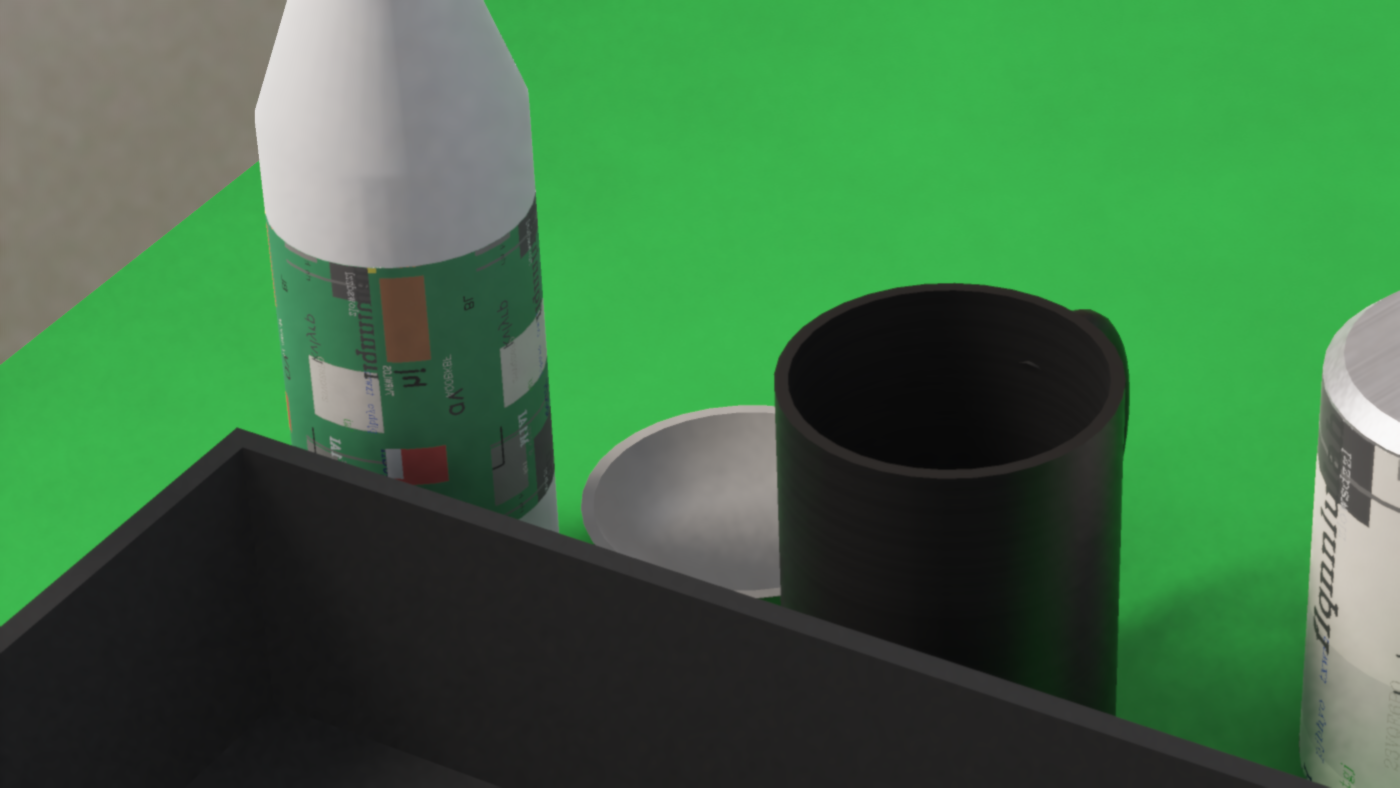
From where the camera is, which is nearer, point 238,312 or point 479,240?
point 479,240

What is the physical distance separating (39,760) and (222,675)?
6.4cm

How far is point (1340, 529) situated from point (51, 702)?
272mm

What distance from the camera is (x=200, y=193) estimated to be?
147.2 centimetres

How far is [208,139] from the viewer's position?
4.815 feet

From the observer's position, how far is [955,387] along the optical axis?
2.869ft

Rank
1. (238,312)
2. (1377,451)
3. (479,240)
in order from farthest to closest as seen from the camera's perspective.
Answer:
(238,312)
(479,240)
(1377,451)

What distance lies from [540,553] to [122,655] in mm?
94

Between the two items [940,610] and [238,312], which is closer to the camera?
[940,610]

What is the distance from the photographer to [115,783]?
2.816ft

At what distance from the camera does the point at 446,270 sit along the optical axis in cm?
85.4

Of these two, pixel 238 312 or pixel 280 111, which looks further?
pixel 238 312

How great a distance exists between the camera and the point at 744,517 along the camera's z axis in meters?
0.96

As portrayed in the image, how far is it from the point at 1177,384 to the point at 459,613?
0.23 meters

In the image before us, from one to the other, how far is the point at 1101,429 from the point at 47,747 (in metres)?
0.23

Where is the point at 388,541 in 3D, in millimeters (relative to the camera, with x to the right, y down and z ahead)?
(-68, 32, 857)

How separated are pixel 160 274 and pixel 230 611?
209 mm

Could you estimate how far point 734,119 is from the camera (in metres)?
1.13

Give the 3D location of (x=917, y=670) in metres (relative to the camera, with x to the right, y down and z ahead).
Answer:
(0.044, 0.056, 0.793)

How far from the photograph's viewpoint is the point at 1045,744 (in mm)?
784

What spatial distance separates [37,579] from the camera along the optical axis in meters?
0.96

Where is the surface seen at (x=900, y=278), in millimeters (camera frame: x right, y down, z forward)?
(54, -31, 1054)

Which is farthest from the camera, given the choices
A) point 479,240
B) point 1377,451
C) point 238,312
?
point 238,312
